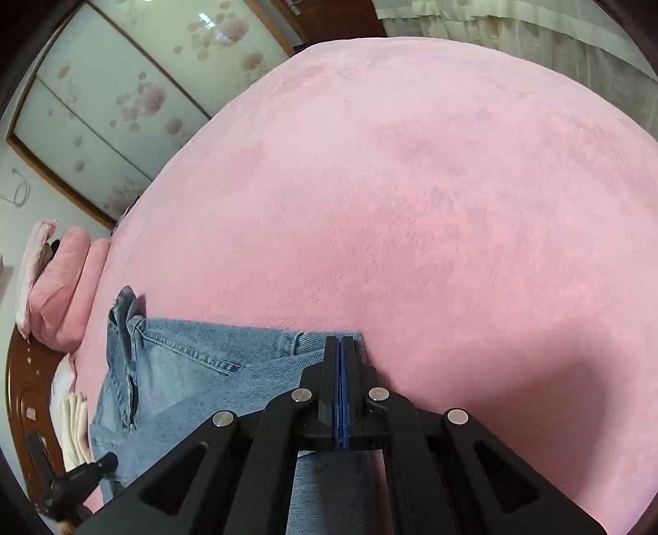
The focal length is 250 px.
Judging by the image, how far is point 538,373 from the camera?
0.249 ft

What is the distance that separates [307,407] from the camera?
72mm

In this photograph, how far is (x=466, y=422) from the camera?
59 mm

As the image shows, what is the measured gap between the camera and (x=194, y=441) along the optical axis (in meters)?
0.053

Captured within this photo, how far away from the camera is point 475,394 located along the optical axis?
0.086 m

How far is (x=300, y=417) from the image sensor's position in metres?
0.069

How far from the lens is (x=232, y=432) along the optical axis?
5.9cm

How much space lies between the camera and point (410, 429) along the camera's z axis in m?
0.059

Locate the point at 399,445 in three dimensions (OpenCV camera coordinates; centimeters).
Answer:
(1.8, 4.5, 5.4)

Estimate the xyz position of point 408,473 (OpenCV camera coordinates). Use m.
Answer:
(0.018, 0.048, 0.045)

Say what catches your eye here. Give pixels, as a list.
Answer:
- bed [431,205]
- wooden headboard [20,395]
